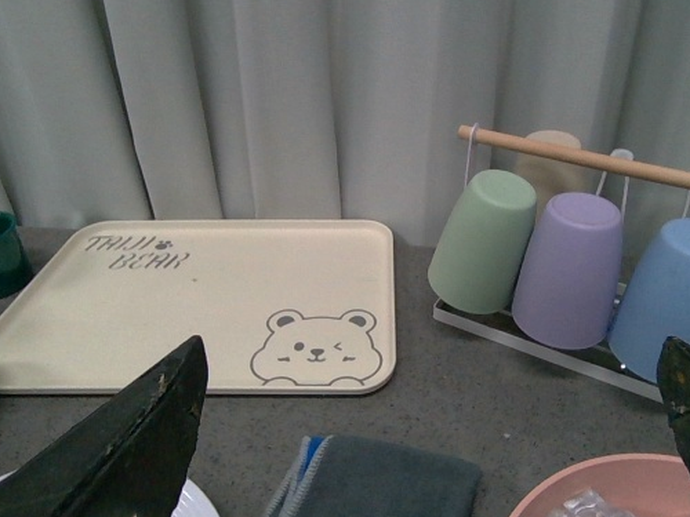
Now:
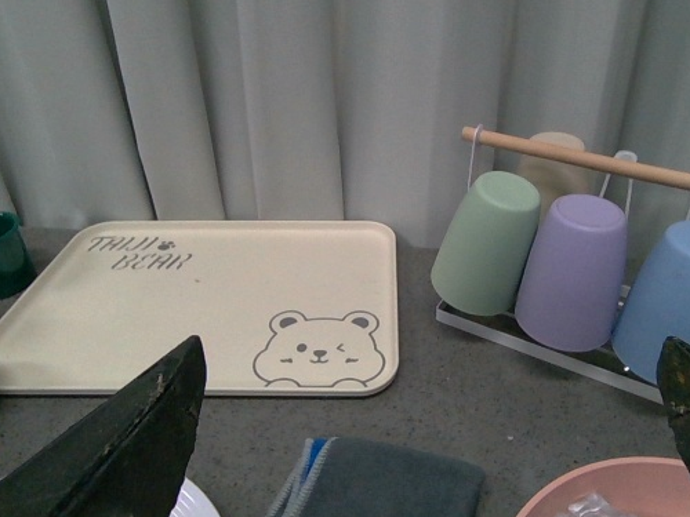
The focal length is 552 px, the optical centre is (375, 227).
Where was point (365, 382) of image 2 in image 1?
[362, 380]
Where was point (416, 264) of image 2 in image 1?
[413, 262]
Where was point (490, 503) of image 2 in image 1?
[487, 501]
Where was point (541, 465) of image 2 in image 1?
[538, 462]
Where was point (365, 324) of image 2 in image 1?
[362, 323]
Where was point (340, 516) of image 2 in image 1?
[337, 514]
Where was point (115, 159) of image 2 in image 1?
[112, 158]
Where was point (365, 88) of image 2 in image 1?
[361, 87]
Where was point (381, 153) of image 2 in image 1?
[378, 152]
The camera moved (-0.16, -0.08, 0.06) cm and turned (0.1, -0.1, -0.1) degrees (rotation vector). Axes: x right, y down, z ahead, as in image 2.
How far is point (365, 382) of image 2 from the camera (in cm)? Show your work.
Same point in image 1: (362, 380)
Lens distortion: small
Corrected for the turn = (362, 380) rotated by (-0.1, 0.1, 0.1) degrees = (363, 381)
Disparity in x = 363 − 365 = -2 px, too small to triangulate
Estimated depth ≈ 46.8 cm
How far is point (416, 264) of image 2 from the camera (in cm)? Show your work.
Same point in image 1: (413, 262)
Lens distortion: small
Corrected for the turn = (413, 262) rotated by (-0.1, 0.1, 0.1) degrees = (414, 263)
Disparity in x = 414 − 416 = -2 px, too small to triangulate
Estimated depth ≈ 63.4 cm
